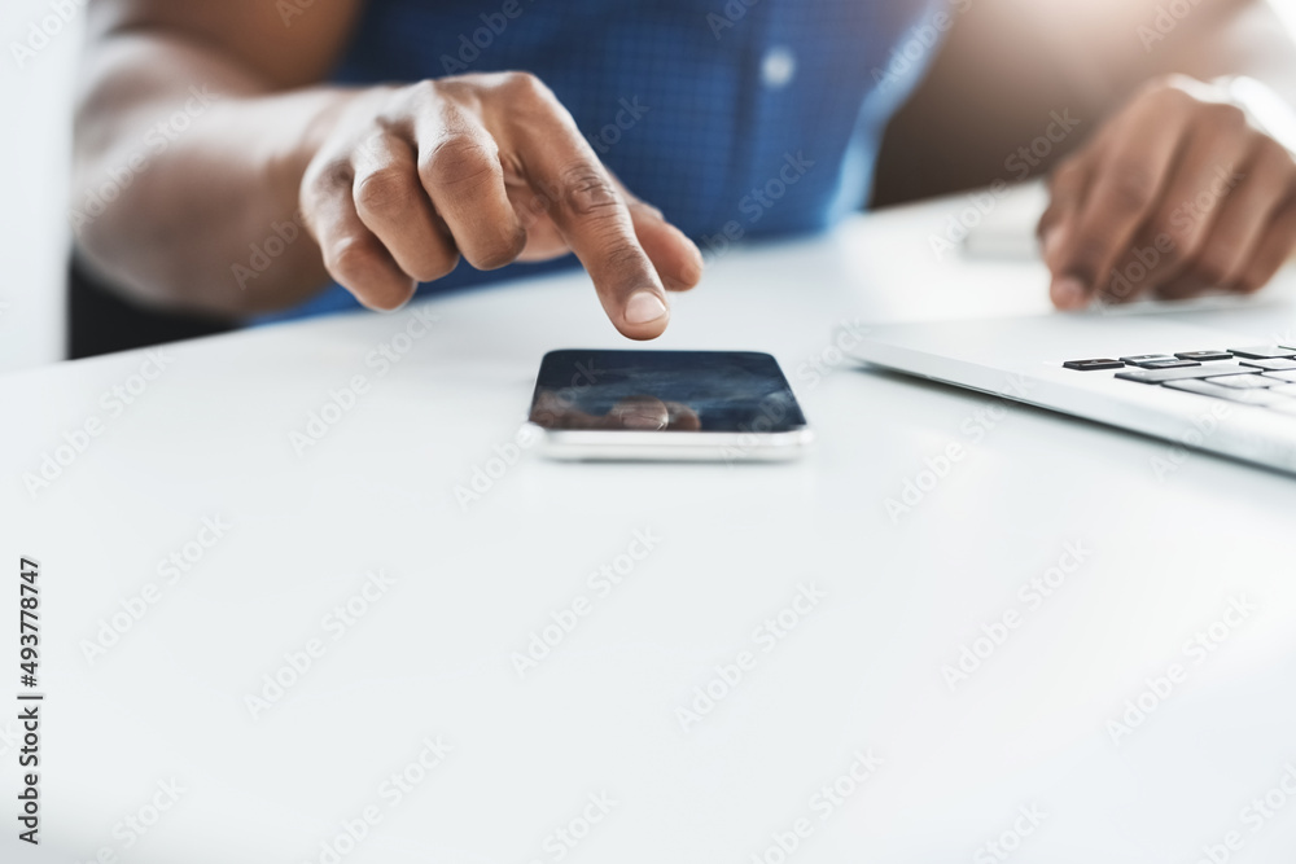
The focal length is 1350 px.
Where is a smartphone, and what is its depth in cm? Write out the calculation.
Pixel: (665, 407)
Edges: (533, 402), (802, 415)
Span in pixels = √((802 − 533)² + (415 − 402)²) = 269 px
Real span ≈ 7.0 cm
Distance from the camera = focal length × real span / span in pixels = 1350 × 7.0 / 269 = 35.1 cm
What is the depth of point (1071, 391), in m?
0.372
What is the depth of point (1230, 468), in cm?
34.5
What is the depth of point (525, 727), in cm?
24.6
